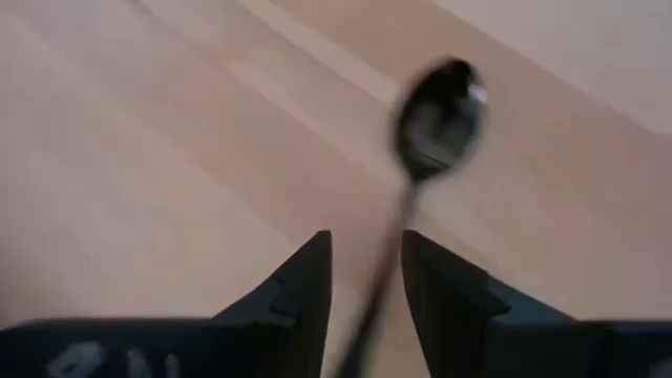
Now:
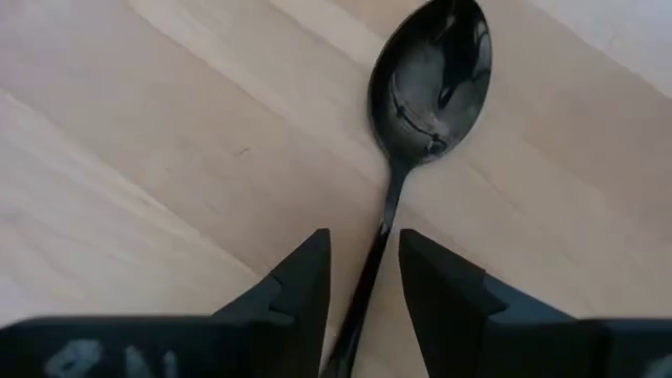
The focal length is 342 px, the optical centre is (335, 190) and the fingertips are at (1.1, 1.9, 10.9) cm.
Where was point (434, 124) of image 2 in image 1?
[435, 150]
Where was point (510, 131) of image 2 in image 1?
[508, 152]
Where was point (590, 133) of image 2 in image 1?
[577, 156]
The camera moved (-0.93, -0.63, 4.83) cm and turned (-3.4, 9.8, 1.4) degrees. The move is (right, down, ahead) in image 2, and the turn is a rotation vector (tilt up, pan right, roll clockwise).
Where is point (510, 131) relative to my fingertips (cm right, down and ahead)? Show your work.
In image 1: (508, 152)
Lens distortion: small
Without the rotation = (508, 152) rotated by (3.4, -9.8, -1.4) degrees = (440, 131)
Disparity in x = 440 - 510 = -70 px
Pixels from centre = 440 - 335 = 105 px
Depth = (focal length * move right - pixels from centre * move ahead) / disparity = (342 * (-0.93) - 105 * 4.83) / (-70) = (-318.06 - 507.15) / (-70) = -825.21 / (-70) = 11.8 cm
Right of the camera = (x - centre x) * depth / focal length = (510 - 335) * 11.8 / 342 = 6.0 cm
Down from the camera = (y - centre y) * depth / focal length = (131 - 190) * 11.8 / 342 = -2.0 cm
From the fingertips = (right, down, depth) - fingertips = (6.0, -2.0, 11.8) - (1.1, 1.9, 10.9) = (4.9, -3.9, 0.9) cm
Would closing now pinch that exact spot? no
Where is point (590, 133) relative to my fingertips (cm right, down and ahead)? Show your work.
In image 1: (577, 156)
Lens distortion: small
Without the rotation = (577, 156) rotated by (3.4, -9.8, -1.4) degrees = (498, 135)
Disparity in x = 498 - 590 = -92 px
Pixels from centre = 498 - 335 = 163 px
Depth = (focal length * move right - pixels from centre * move ahead) / disparity = (342 * (-0.93) - 163 * 4.83) / (-92) = (-318.06 - 787.29) / (-92) = -1105.35 / (-92) = 12.0 cm
Right of the camera: about 9.1 cm
Down from the camera: about -2.0 cm
From the fingertips = (right, down, depth) - fingertips = (9.1, -2.0, 12.0) - (1.1, 1.9, 10.9) = (8.0, -3.9, 1.1) cm
Would closing now pinch that exact spot? no
